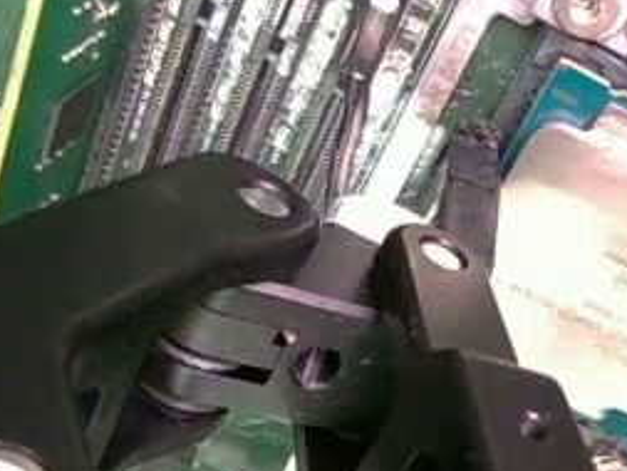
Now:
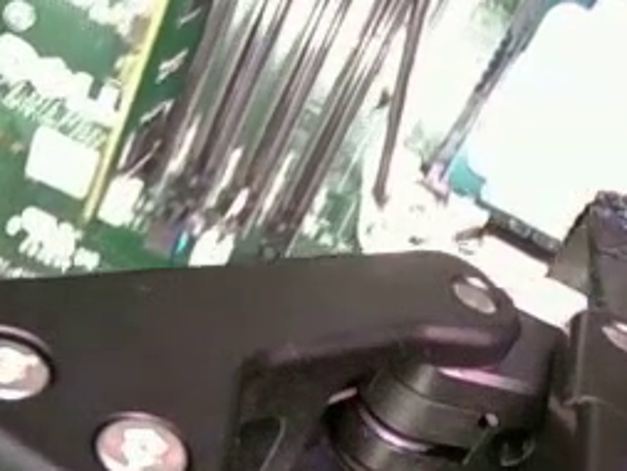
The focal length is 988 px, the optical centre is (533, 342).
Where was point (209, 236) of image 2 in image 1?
hidden
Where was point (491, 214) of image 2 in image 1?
hidden
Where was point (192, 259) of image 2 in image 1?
hidden
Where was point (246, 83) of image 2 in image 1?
hidden
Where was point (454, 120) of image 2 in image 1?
hidden
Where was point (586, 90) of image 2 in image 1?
[581, 229]
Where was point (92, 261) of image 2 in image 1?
out of view
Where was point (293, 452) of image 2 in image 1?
on the gripper
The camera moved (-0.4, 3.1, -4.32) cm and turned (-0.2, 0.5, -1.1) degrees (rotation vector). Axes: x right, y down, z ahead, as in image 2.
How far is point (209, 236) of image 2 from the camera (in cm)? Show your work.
In image 1: hidden, so can't triangulate
Depth by eye ≈ 20.2 cm
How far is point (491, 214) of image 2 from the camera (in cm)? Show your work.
In image 1: hidden, so can't triangulate
Depth by eye ≈ 20.6 cm
